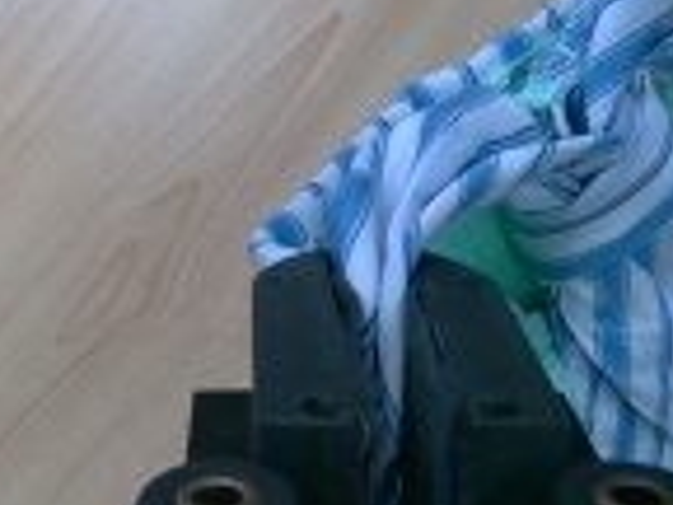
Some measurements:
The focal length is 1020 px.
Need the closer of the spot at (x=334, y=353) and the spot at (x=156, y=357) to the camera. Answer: spot at (x=334, y=353)
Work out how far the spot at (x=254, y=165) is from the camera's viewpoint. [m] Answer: 0.294
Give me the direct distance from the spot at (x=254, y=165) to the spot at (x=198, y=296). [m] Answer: 0.044
